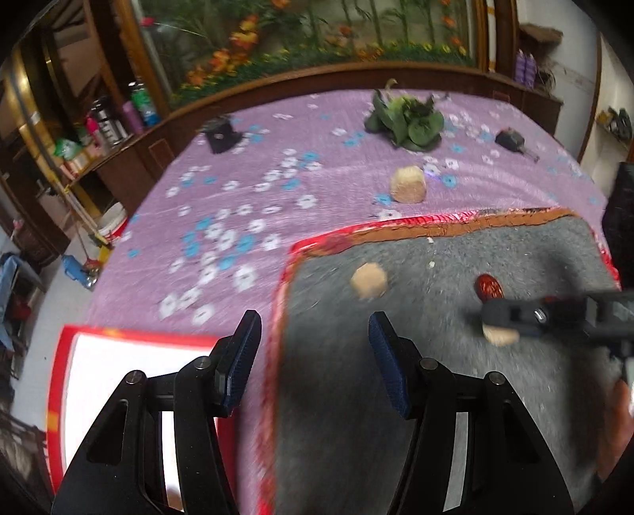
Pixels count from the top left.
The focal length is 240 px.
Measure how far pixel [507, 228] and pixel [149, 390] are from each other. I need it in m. about 0.290 m
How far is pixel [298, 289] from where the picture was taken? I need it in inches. about 7.5 in
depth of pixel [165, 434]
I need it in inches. about 5.0 in
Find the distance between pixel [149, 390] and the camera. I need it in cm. about 6.1 cm
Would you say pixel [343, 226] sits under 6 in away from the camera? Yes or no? no
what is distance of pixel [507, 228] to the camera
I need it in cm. about 18.6 cm
